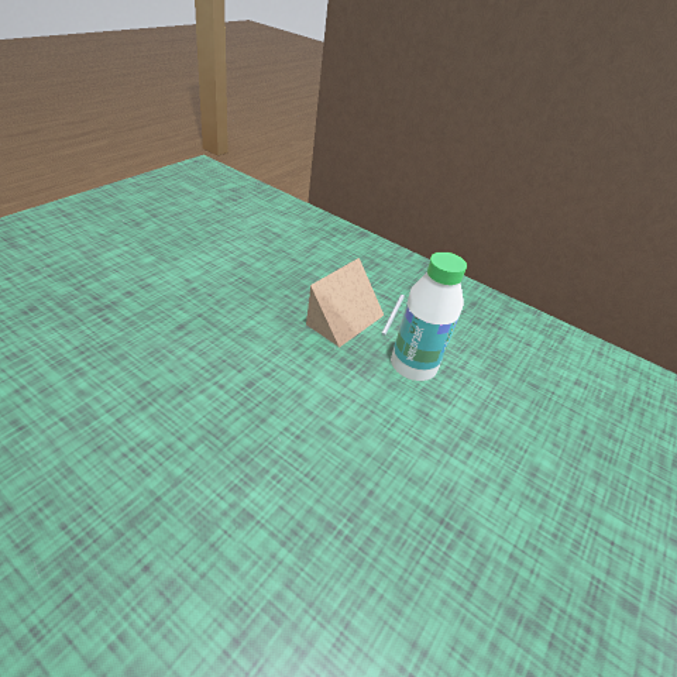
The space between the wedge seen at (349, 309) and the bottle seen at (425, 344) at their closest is 42 millimeters.
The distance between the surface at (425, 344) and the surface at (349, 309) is 100 millimeters.
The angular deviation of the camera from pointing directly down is 49°.
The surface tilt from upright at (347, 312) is 42°.
